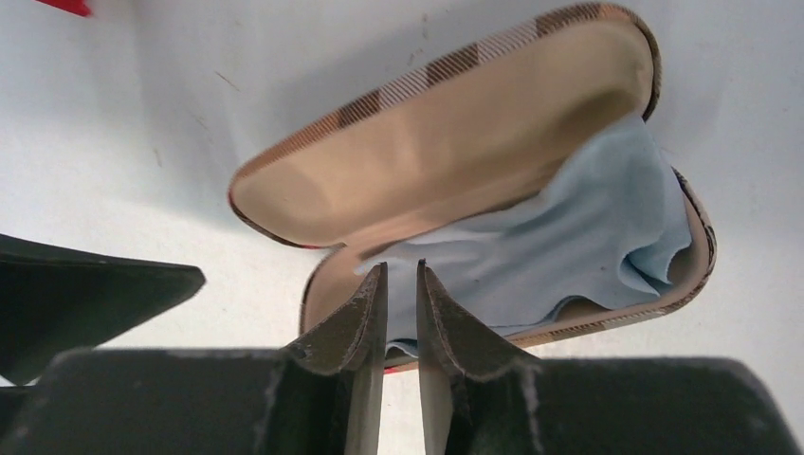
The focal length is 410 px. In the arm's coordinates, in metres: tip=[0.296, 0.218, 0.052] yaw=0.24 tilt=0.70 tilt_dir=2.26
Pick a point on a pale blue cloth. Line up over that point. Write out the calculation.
Pale blue cloth: at (584, 242)
Where the gripper would land: (419, 255)
Offset right in the image: about 0.061 m
Offset up in the image: about 0.015 m
Image right, in the arm's axes = (cos(yaw), sin(yaw)) = (cos(0.24), sin(0.24)) = (0.971, 0.238)
Image up, in the arm's axes = (-sin(yaw), cos(yaw)) = (-0.238, 0.971)
Move = offset right * image right + offset up * image up = 0.061 * (0.971, 0.238) + 0.015 * (-0.238, 0.971) = (0.056, 0.029) m
New position = tip + move = (0.296, 0.218) + (0.056, 0.029) = (0.352, 0.247) m
Distance to move = sqrt(0.056^2 + 0.029^2) = 0.063 m
Lined up before the move (within 0.02 m)? 0.063 >= 0.02, so no
